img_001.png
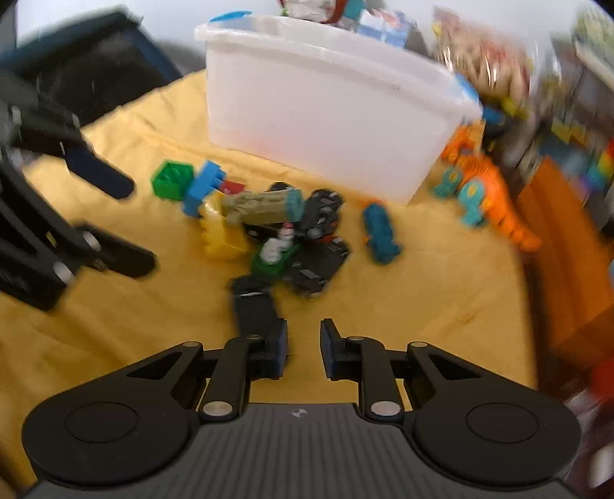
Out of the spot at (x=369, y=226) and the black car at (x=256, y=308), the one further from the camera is the spot at (x=369, y=226).
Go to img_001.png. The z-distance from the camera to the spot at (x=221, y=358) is 7.9 cm.
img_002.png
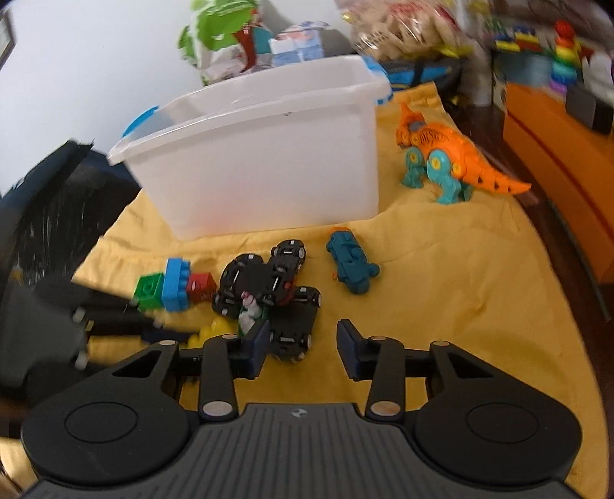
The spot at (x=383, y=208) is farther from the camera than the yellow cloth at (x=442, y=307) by 8.8 cm.
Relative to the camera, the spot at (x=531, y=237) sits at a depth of 19.8 cm.
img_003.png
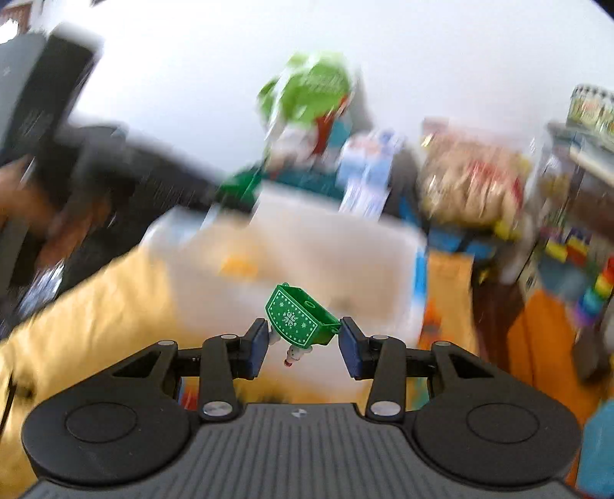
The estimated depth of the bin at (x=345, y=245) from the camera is 35.1 cm.
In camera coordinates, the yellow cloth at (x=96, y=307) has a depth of 31.7 cm.
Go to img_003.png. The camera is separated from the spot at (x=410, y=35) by 44.9 cm.
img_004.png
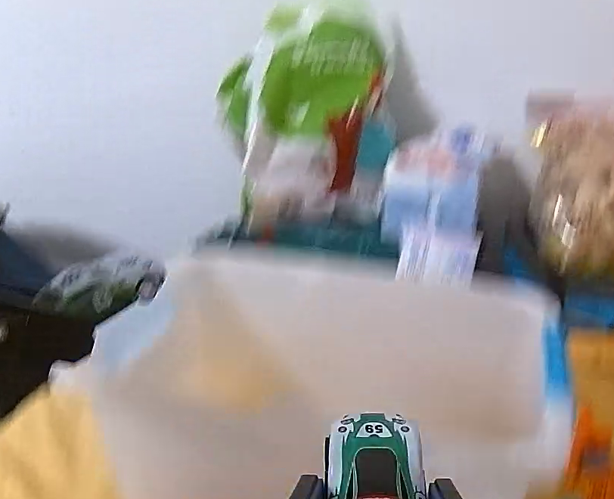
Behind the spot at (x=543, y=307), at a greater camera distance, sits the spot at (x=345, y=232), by 28.9 cm.
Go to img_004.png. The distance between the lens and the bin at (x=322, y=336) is 39.6 cm.
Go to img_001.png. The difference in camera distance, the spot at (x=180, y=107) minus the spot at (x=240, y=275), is 12.7 cm.
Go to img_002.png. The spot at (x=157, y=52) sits 57.1 cm from the camera.
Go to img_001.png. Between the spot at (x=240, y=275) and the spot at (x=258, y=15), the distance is 32.1 cm.
